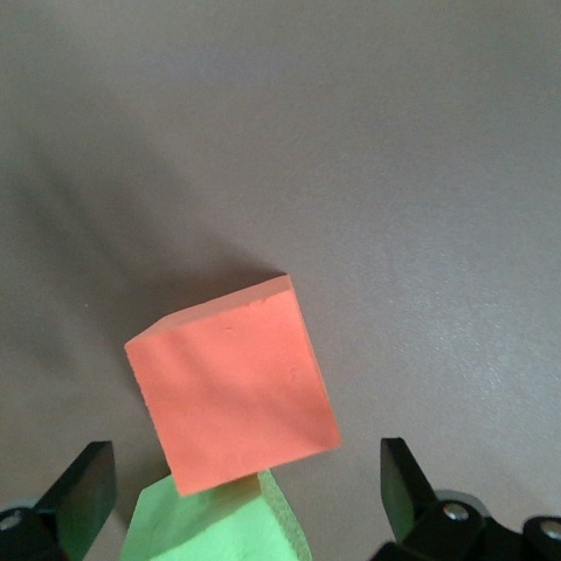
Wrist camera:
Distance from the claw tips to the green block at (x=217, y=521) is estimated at 0.028 m.
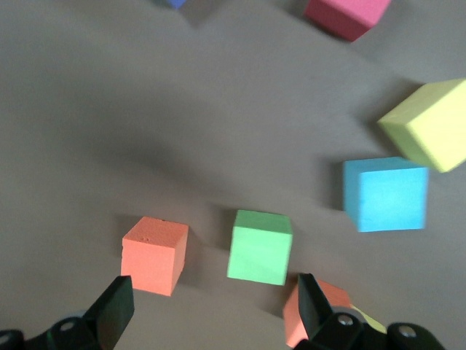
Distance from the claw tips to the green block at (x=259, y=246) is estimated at 0.125 m.
